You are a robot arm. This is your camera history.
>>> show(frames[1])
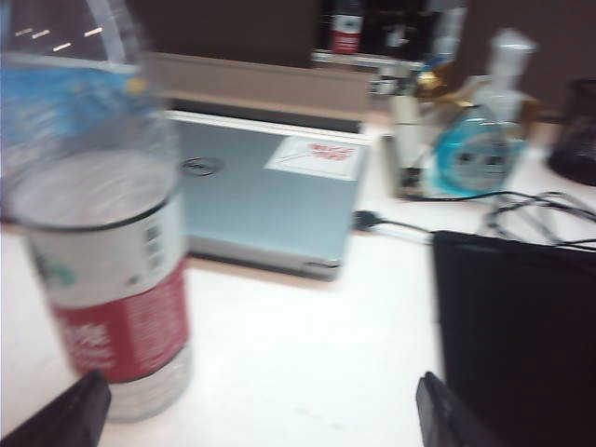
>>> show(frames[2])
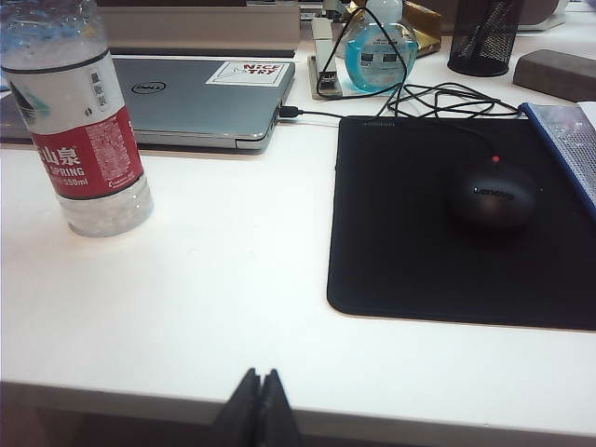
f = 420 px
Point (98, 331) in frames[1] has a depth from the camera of 18.2 cm.
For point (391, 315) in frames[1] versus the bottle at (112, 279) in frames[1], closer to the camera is the bottle at (112, 279) in frames[1].
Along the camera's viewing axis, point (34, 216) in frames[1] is 14.6 cm out.
